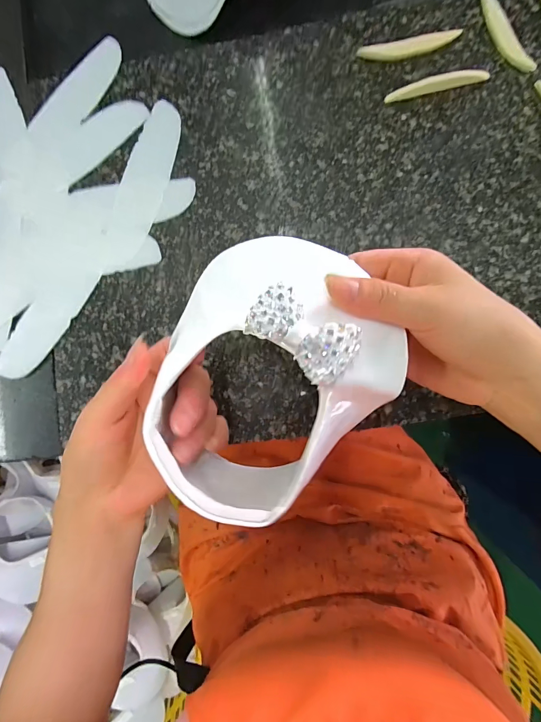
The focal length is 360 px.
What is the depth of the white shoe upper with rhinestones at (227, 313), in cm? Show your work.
Edges: (363, 271), (163, 480)
Actual span ≈ 16.5 cm
Apparent span = √((363 − 163)² + (480 − 271)²) = 289 px
Depth = focal length × actual span / apparent span = 360 × 16.5 / 289 = 20.6 cm
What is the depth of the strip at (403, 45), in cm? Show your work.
Edges: (355, 55), (461, 33)
Actual span ≈ 8.8 cm
Apparent span = √((461 − 355)² + (55 − 33)²) = 108 px
Depth = focal length × actual span / apparent span = 360 × 8.8 / 108 = 29.3 cm
